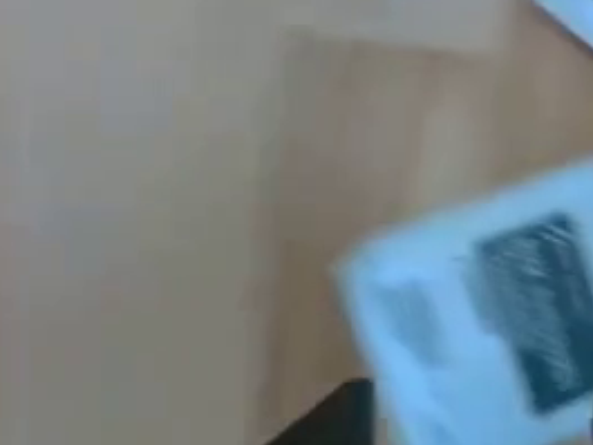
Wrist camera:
line length the square packet at column 504, row 318 to the spot at column 124, row 155 - 7.5 centimetres
the spot at column 471, row 269–the spot at column 59, row 224 distance - 7.4 centimetres
the square packet at column 504, row 318 depth estimate - 13.6 centimetres
